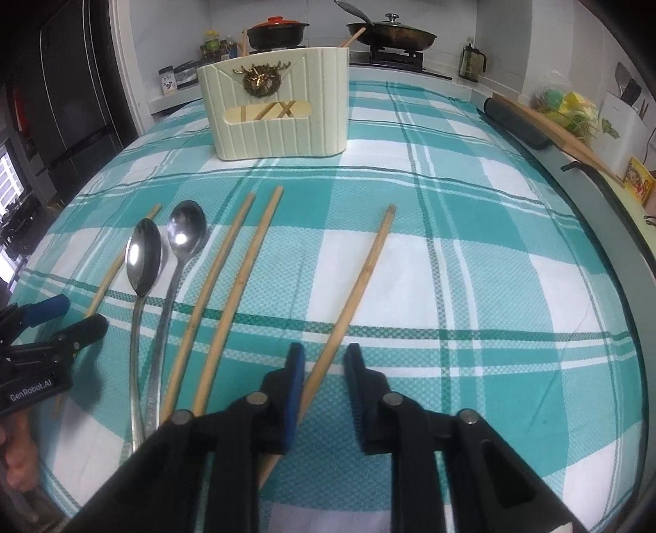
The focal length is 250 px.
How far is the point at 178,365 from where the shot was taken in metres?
0.120

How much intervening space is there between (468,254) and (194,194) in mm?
257

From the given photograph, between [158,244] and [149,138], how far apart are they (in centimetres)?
47.1

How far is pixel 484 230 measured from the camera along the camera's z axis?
18.1cm

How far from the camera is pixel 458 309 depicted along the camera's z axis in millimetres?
140

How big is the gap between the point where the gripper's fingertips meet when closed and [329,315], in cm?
2.3

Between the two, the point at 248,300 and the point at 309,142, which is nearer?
the point at 248,300

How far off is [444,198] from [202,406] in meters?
0.246

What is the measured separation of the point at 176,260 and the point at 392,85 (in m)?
0.677

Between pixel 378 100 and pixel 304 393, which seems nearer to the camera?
pixel 304 393

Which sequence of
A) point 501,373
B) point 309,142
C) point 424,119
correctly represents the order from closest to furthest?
1. point 501,373
2. point 309,142
3. point 424,119

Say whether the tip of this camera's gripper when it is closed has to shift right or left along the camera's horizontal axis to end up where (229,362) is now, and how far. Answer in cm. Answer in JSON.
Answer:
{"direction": "left", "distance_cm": 5.2}

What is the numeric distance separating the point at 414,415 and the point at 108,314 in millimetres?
211

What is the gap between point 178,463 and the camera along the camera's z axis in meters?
0.043

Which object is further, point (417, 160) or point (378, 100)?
point (378, 100)

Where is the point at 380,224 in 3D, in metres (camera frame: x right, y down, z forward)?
(0.043, -0.045, 0.185)

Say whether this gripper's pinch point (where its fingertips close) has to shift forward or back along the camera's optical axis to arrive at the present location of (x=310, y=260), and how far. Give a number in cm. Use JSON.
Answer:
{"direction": "forward", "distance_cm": 3.7}

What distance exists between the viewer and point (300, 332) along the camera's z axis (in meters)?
0.136

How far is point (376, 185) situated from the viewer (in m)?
0.216

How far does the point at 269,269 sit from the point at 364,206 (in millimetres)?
94

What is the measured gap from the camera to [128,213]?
219mm

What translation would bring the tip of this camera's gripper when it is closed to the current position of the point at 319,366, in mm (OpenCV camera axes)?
(-3, 5, -7)

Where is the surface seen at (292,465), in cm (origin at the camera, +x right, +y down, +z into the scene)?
(-1.4, 8.4, 9.5)

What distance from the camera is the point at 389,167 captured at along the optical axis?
23.7cm

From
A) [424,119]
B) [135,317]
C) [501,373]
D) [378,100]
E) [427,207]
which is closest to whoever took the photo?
[501,373]

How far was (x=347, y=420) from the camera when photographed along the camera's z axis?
10.8 cm

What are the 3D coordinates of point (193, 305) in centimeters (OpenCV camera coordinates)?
(-8.4, 1.4, 14.7)
